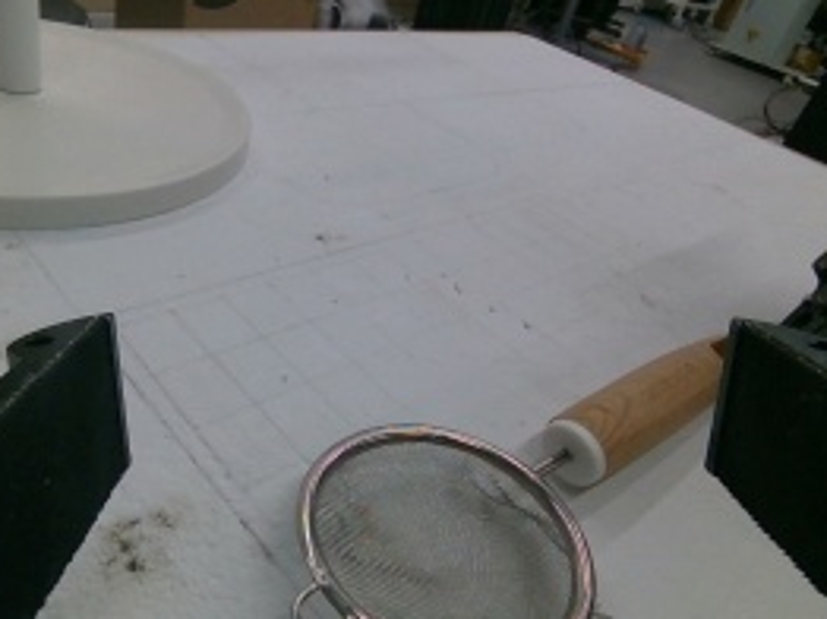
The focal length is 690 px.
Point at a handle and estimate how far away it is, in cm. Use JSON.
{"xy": [636, 412], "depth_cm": 20.6}
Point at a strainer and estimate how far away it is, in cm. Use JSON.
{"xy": [440, 535], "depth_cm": 17.7}
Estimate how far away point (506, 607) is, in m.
0.17
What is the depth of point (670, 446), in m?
0.23
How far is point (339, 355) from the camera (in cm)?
22.7
